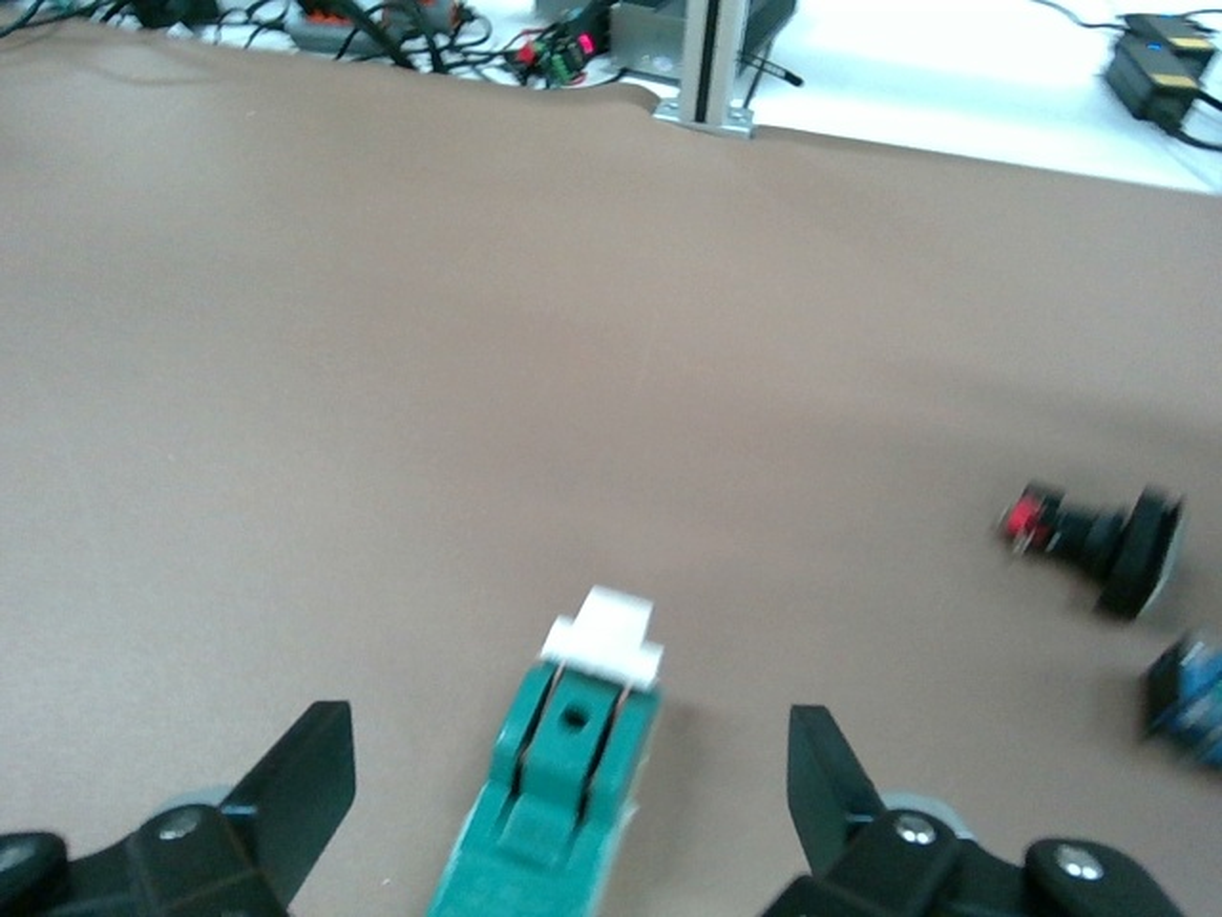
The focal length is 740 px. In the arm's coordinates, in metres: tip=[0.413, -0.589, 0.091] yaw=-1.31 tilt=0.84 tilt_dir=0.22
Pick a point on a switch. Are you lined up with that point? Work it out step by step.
Switch: at (564, 765)
Going straight down, the gripper lands at: (574, 841)
Gap right in the picture ≈ -0.004 m
Gap up in the picture ≈ 0.017 m
Picture right, in the arm's axes = (cos(yaw), sin(yaw)) = (cos(-1.31), sin(-1.31)) = (0.258, -0.966)
Picture up, in the arm's axes = (-sin(yaw), cos(yaw)) = (0.966, 0.258)
Move = gap right · picture right + gap up · picture up = -0.004 · (0.258, -0.966) + 0.017 · (0.966, 0.258) = (0.015, 0.008) m
Goal = tip + move = (0.413, -0.589) + (0.015, 0.008) = (0.428, -0.581) m
Distance to move = √(0.015² + 0.008²) = 0.017 m
Lined up (within 0.02 m)? 0.017 < 0.02, so yes
